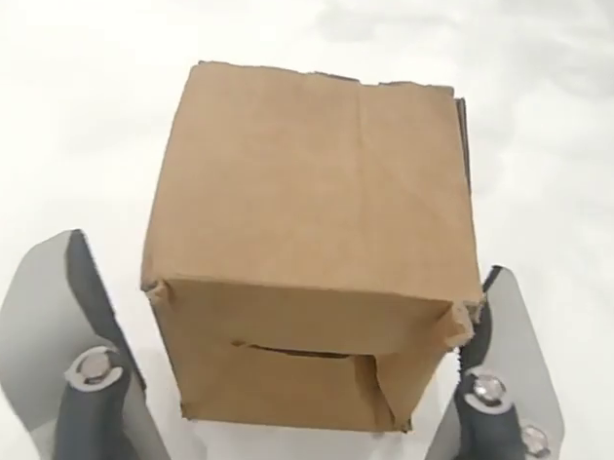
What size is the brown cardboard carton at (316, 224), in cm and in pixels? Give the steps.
Real span ≈ 11.0 cm
Edges: (298, 425), (330, 76)
Apparent span = √((330 - 298)² + (425 - 76)²) = 350 px
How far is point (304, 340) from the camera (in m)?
0.110
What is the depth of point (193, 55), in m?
0.279
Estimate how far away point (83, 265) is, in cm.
10.4
